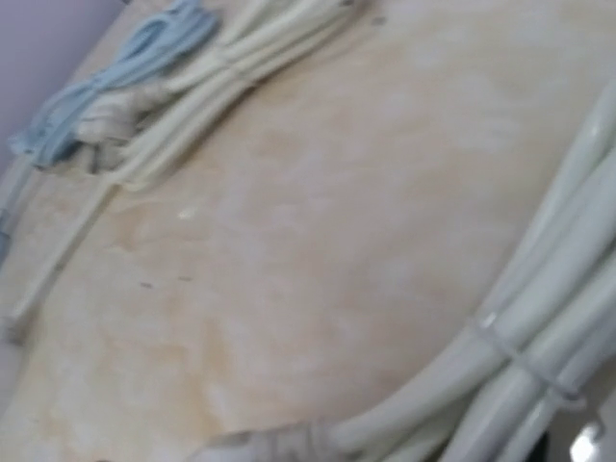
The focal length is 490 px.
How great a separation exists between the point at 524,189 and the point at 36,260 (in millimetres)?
308

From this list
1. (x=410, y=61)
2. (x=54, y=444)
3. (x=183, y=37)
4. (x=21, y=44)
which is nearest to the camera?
(x=410, y=61)

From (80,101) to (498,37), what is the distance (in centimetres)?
28.7

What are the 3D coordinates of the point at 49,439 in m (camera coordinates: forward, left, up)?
(0.208, 0.121, -0.099)

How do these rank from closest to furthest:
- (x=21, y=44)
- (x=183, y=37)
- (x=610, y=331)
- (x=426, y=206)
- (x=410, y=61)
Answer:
(x=610, y=331) < (x=426, y=206) < (x=410, y=61) < (x=183, y=37) < (x=21, y=44)

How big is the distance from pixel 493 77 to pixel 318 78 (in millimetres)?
83

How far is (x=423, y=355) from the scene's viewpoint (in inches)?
4.93

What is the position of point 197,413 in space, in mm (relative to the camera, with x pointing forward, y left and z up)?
(162, 37, -63)

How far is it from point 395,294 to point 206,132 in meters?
0.148

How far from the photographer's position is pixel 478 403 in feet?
0.320

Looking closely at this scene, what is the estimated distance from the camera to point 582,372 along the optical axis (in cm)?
9.4

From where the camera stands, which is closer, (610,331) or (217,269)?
(610,331)

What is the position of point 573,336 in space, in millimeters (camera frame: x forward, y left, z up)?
(90, -54, -21)

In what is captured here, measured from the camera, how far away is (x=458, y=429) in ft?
0.330

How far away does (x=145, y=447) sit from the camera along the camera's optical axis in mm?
169

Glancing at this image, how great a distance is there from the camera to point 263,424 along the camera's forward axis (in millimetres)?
145

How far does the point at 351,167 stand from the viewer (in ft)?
0.570

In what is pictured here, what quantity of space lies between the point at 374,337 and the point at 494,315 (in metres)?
0.045

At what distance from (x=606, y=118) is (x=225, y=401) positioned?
143mm

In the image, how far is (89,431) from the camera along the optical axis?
19.4 centimetres

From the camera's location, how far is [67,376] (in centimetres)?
22.2

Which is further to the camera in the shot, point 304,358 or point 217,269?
point 217,269

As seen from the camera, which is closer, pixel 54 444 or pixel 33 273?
pixel 54 444
